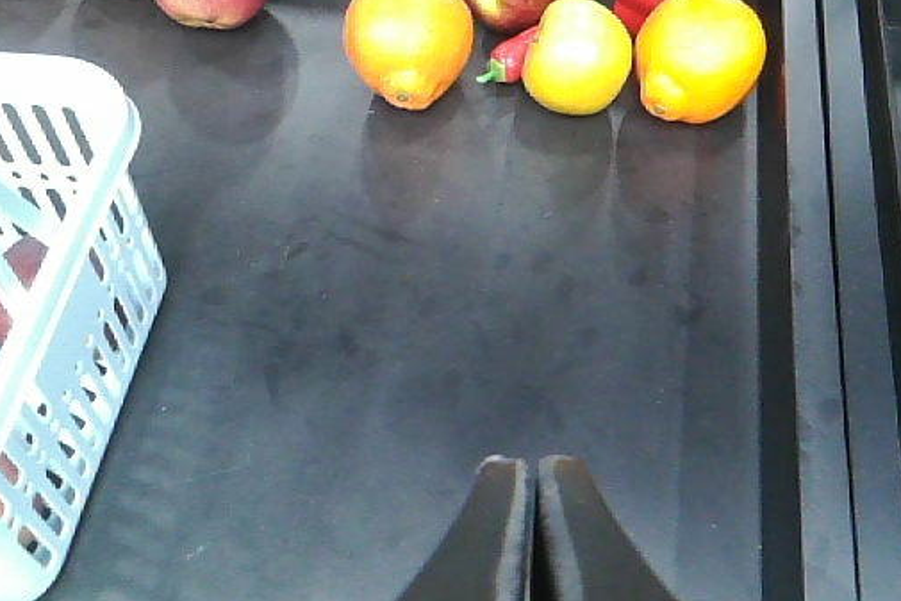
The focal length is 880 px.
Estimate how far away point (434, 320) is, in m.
0.564
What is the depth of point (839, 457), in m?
0.446
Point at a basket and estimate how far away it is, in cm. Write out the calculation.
Position in the image: (49, 118)
Edges: (65, 57), (65, 560)
Apparent size = 560 - 57 = 503 px
Physical size: about 26.0 cm
Depth = focal length * physical size / apparent size = 880 * 26.0 / 503 = 45.5 cm
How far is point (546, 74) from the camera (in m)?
0.631
